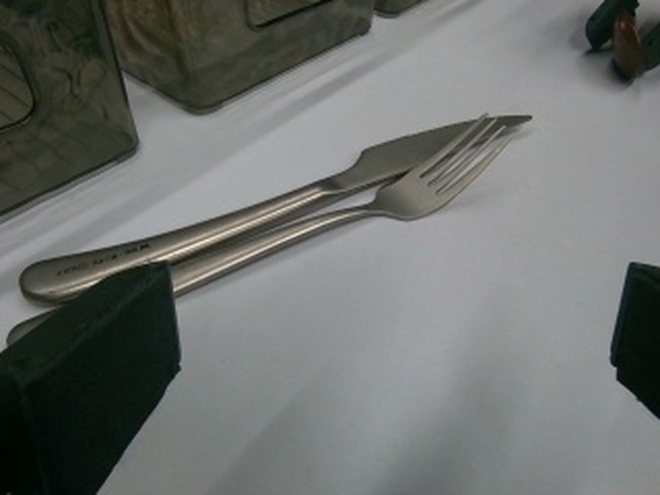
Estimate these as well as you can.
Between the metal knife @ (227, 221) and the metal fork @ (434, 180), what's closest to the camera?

metal knife

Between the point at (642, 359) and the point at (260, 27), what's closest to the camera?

point at (642, 359)

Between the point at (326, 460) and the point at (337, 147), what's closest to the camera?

point at (326, 460)

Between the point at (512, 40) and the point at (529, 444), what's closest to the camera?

point at (529, 444)

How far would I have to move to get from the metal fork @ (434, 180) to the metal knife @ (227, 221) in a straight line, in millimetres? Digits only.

92

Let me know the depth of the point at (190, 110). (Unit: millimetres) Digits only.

223

